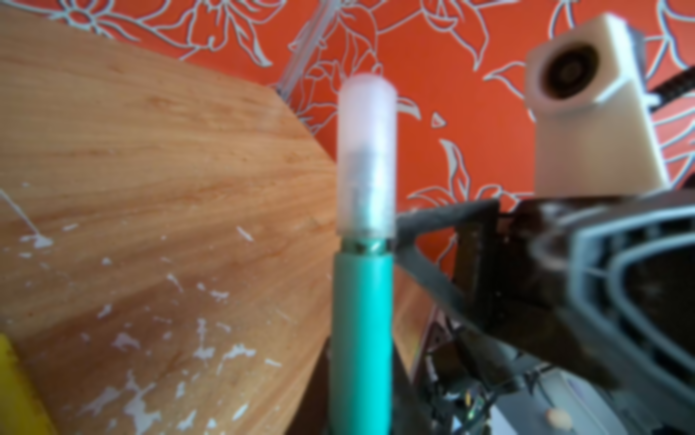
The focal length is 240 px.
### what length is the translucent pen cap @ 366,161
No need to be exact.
4 cm

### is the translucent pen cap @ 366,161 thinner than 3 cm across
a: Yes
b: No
a: Yes

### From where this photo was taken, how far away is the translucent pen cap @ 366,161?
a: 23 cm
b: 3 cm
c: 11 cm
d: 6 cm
d: 6 cm

